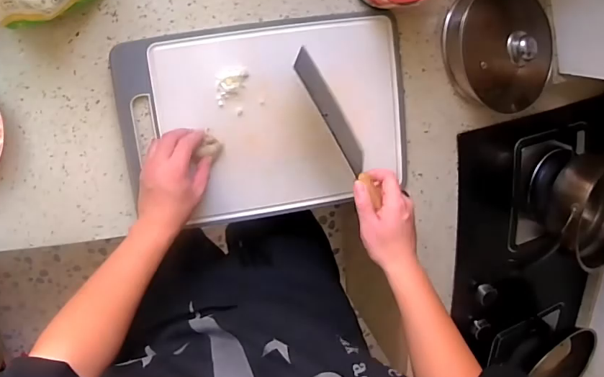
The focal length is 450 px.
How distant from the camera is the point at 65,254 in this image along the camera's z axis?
141.7 cm

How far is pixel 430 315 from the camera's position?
0.514 metres

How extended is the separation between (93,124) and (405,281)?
481mm

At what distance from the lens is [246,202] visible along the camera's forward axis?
0.666 metres

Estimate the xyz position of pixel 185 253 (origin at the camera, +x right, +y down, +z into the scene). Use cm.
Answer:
(-18.7, 10.9, 70.6)

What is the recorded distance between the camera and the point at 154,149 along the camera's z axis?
0.558 meters

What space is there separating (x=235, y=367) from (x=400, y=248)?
0.861 feet

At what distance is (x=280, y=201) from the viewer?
0.676 meters

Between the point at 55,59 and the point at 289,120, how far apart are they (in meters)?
0.358

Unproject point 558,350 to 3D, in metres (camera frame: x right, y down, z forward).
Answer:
(0.632, 0.402, 0.890)

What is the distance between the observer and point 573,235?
0.670 m

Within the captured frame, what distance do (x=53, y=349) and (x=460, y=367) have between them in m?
0.442

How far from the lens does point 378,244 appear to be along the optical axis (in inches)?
22.10

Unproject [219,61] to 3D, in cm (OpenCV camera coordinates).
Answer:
(-11.2, -17.6, 59.2)

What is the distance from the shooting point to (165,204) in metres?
0.537

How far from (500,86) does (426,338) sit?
0.462 meters

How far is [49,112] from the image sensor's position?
569 millimetres
